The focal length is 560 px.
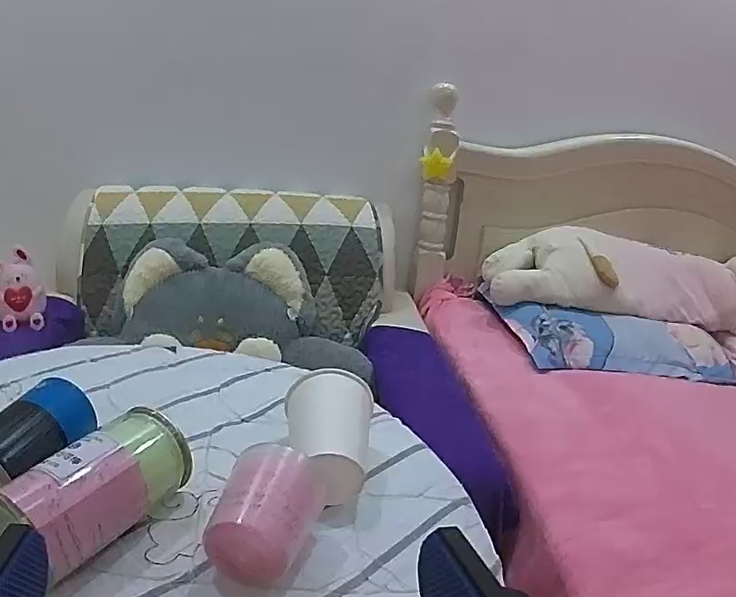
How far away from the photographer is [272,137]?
125.8 centimetres

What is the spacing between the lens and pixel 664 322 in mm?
1227

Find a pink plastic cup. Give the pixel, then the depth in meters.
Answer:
(263,514), 0.286 meters

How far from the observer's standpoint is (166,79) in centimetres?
117.6

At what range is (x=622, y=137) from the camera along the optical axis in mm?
1324

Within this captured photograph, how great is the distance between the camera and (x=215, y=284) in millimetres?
1026

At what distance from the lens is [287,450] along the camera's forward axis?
0.33 meters

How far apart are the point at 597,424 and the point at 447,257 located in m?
0.63

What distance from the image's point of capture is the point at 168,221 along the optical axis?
3.736 ft

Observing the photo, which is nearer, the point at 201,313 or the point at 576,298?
the point at 201,313

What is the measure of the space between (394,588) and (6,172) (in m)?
1.37

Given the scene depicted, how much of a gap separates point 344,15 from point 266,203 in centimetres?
49.0

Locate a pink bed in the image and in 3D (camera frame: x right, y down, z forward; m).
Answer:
(690, 492), at (0.510, 0.257, 0.708)

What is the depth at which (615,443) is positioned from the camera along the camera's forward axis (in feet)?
2.67

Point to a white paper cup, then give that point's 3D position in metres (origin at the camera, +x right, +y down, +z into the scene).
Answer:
(330, 433), at (-0.025, 0.093, 0.375)

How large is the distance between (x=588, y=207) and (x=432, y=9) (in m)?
0.62

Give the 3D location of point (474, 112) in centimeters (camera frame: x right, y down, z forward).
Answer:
(27.5, -45.2, 129.5)

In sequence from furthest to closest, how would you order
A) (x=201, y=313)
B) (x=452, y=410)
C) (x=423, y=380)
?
1. (x=201, y=313)
2. (x=423, y=380)
3. (x=452, y=410)

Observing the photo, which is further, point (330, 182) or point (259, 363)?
point (330, 182)

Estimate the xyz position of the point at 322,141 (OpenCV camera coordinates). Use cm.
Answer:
(-9.3, -37.0, 127.6)
